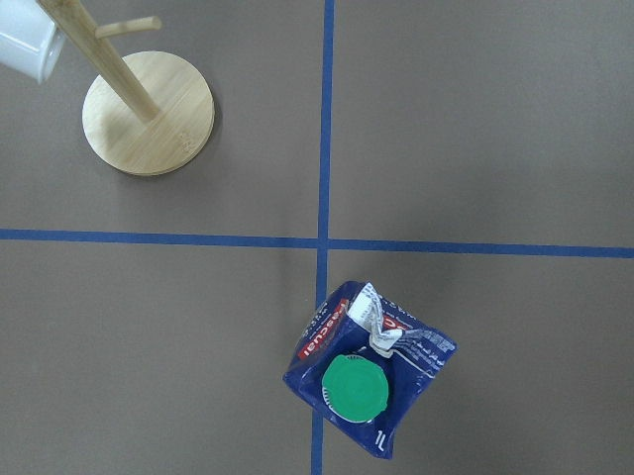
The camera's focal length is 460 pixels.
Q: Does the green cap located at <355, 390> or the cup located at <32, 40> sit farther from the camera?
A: the cup
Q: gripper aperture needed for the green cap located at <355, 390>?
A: 0.033 m
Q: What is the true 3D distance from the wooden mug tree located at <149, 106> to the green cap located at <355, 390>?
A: 0.325 m
